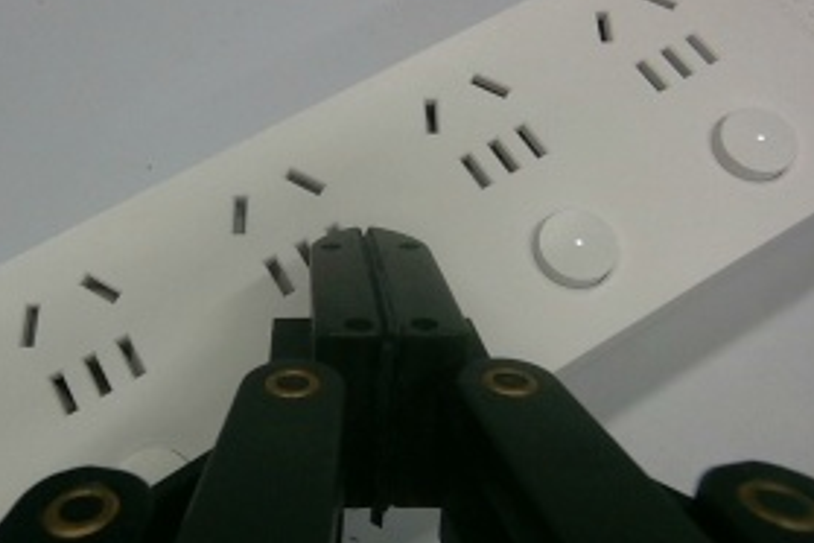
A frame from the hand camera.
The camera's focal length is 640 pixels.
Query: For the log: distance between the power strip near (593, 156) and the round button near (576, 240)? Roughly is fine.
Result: roughly 0.02 m
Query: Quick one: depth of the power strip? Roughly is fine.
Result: The depth is 0.12 m.
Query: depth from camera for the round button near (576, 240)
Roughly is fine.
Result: Maybe 0.11 m.
